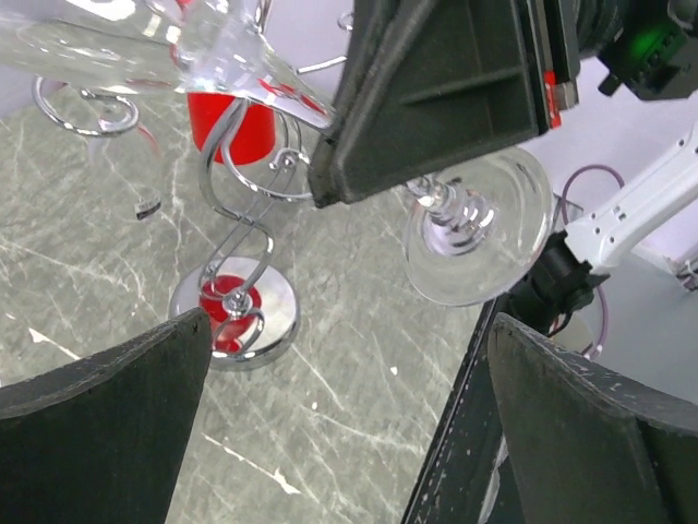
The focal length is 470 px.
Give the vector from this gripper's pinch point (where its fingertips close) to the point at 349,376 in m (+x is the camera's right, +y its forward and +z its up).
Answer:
(0.001, 0.399, -0.114)

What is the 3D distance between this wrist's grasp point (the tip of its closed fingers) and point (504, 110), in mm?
92

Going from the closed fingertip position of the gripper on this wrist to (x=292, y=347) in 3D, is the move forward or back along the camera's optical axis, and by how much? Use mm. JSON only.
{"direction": "forward", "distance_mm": 404}

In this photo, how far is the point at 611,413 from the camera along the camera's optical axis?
0.073 meters

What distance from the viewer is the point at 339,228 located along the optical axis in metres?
0.681

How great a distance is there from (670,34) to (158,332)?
0.887ft

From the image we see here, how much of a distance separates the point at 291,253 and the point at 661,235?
2.105 ft

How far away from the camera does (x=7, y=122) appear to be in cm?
65.7

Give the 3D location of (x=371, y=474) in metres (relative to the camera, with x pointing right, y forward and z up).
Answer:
(0.024, 0.488, -0.221)

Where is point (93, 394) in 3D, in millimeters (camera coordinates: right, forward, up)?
(-47, 87, -24)

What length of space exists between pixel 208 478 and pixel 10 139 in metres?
0.525

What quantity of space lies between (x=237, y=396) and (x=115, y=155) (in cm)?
39.2

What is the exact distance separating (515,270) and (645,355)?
0.623 metres

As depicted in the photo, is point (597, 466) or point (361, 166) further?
point (361, 166)

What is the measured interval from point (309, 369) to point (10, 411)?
1.577 ft

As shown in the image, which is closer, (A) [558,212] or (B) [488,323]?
(B) [488,323]

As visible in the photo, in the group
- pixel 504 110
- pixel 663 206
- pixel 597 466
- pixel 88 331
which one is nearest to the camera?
pixel 597 466

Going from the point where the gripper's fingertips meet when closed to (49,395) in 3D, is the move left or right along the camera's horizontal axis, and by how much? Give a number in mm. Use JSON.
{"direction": "left", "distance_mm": 52}

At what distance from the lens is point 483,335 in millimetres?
624

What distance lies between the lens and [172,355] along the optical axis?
0.120 m

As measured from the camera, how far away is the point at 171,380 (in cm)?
12.0

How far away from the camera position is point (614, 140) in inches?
28.40

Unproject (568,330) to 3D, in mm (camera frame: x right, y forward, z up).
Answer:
(314, 656, -97)

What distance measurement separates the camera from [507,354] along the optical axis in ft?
0.414

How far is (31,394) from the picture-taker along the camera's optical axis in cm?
8.2

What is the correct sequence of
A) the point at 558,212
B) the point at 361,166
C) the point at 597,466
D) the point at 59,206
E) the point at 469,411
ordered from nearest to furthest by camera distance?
the point at 597,466 < the point at 361,166 < the point at 469,411 < the point at 59,206 < the point at 558,212

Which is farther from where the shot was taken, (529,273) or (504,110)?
(529,273)
